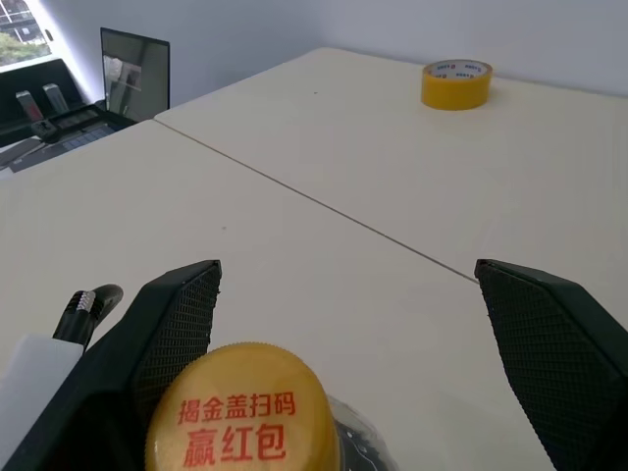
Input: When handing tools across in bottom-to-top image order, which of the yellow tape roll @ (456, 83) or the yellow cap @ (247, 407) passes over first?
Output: the yellow cap
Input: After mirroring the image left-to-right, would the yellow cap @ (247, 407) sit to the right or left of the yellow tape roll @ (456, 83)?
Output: right
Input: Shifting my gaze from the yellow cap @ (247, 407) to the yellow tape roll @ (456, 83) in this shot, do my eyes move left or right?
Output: right
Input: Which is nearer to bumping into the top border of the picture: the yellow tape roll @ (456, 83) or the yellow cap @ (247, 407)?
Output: the yellow tape roll
